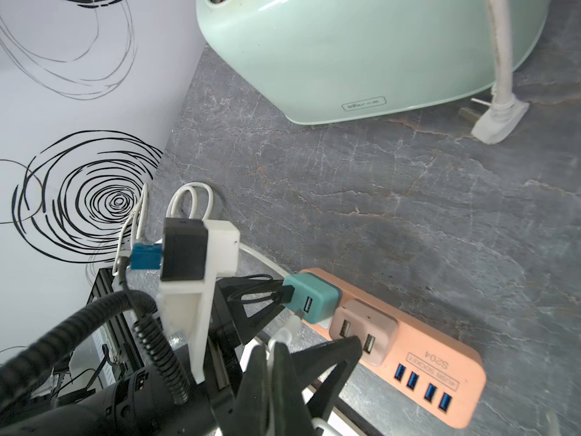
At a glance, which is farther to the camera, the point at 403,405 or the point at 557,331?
the point at 403,405

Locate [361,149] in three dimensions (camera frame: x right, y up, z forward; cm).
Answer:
(7.6, 7.0, 27.3)

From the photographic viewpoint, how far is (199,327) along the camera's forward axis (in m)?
0.15

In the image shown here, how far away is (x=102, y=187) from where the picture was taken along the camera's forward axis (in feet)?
1.67

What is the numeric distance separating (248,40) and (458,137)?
194 millimetres

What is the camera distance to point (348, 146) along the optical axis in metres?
0.28

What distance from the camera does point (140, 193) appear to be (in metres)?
0.57

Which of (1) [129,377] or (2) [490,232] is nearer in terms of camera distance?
(1) [129,377]

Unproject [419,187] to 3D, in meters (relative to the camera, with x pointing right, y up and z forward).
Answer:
(0.119, 0.027, 0.240)

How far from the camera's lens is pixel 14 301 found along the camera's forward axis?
49.0cm

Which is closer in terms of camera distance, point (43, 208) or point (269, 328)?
point (269, 328)

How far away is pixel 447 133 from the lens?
0.23 meters

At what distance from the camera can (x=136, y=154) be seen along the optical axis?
1.722 ft

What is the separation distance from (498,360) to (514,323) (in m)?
0.03

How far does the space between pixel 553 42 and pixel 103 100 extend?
0.62 m

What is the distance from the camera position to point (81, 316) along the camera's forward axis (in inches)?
3.65

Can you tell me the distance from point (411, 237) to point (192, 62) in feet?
1.79
